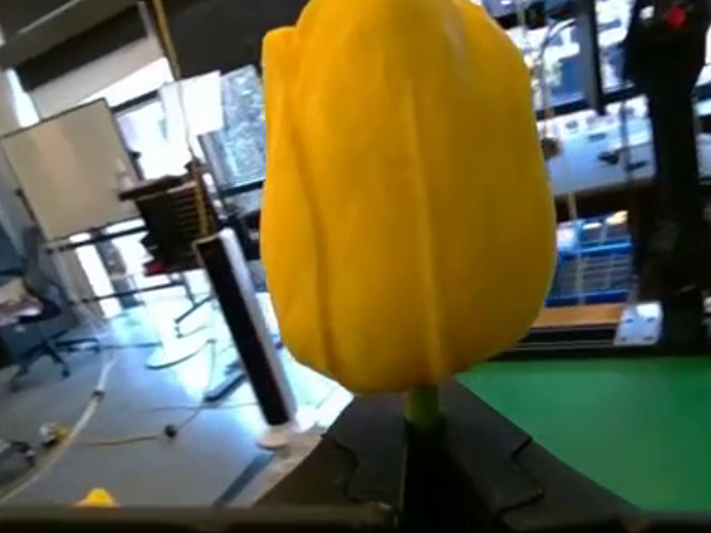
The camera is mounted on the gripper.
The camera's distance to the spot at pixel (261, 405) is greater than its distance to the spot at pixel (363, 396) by 260.8 cm.
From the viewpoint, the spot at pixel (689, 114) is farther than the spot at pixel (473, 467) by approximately 58.6 cm.
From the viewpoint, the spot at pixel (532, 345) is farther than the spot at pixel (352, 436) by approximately 82.9 cm.
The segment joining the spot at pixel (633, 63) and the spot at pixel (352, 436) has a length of 69.5 cm.
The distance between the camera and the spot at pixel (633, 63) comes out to 64.9 cm.
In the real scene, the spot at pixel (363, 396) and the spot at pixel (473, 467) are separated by 2.3 cm, point to point.
